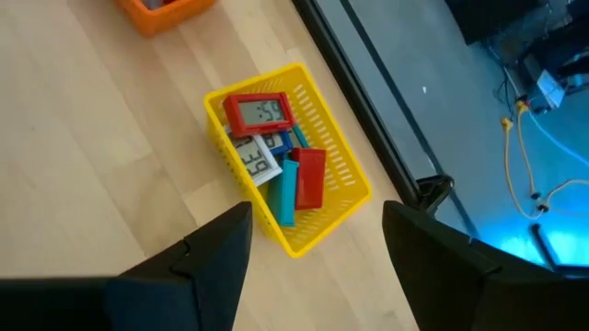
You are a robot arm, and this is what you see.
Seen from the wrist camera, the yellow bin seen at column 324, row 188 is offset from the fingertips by 2.4cm right.
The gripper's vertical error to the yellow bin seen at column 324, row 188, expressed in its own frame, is 8.8cm down.
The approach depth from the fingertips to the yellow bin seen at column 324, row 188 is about 21.0cm.
